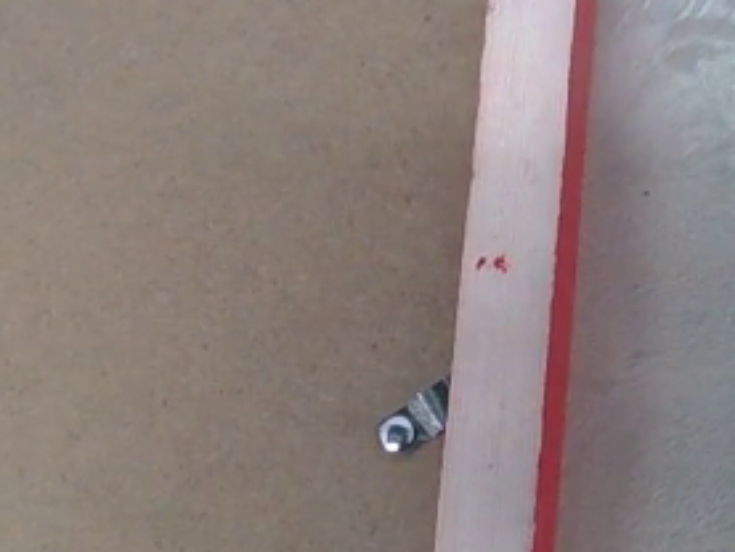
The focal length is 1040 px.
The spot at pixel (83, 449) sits 20cm from the camera.
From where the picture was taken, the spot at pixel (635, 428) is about 17cm away.
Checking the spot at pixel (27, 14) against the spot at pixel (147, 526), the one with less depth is the spot at pixel (147, 526).
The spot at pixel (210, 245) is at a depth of 20cm.
